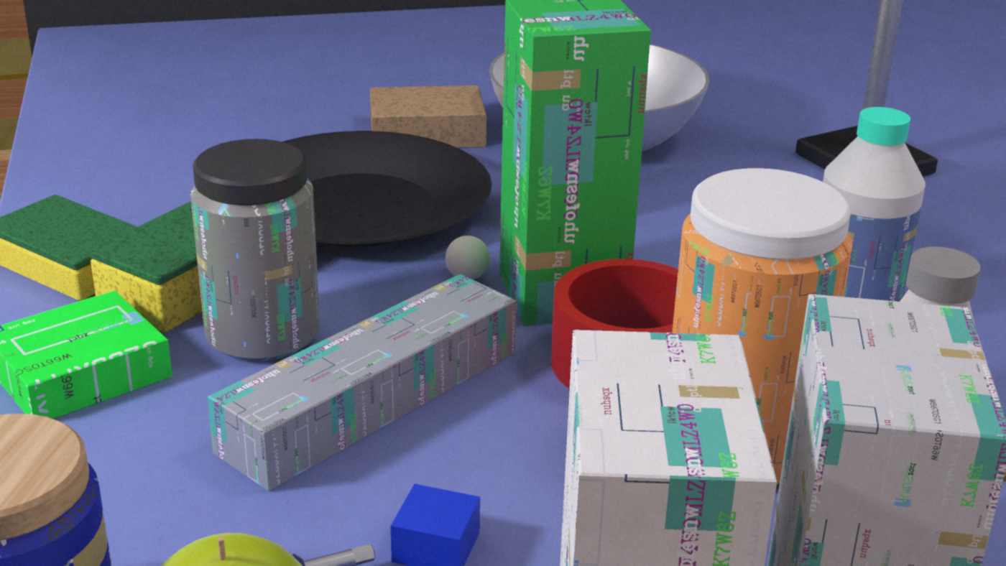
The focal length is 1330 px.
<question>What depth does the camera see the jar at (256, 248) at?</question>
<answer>Roughly 0.763 meters</answer>
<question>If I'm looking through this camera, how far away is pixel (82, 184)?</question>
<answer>Roughly 1.019 meters</answer>
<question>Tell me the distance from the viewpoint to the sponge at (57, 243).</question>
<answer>Roughly 0.872 meters</answer>
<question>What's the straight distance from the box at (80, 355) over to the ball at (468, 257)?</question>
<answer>Roughly 0.256 meters</answer>
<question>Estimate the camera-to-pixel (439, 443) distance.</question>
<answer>Roughly 0.737 meters</answer>
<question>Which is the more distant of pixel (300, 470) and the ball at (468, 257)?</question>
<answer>The ball at (468, 257)</answer>
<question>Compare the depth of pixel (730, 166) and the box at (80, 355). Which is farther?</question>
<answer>Pixel (730, 166)</answer>
